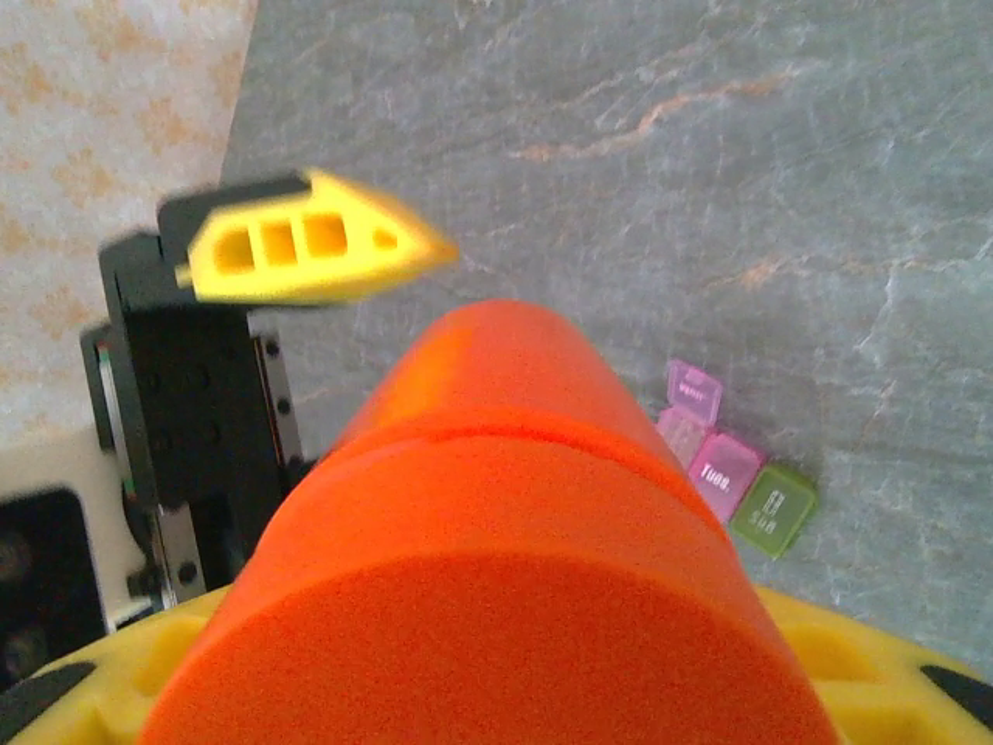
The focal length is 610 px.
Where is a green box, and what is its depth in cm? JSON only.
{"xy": [778, 505], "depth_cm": 29.2}
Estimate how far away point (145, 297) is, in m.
0.15
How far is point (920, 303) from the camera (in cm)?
27.9
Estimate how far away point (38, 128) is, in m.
0.56
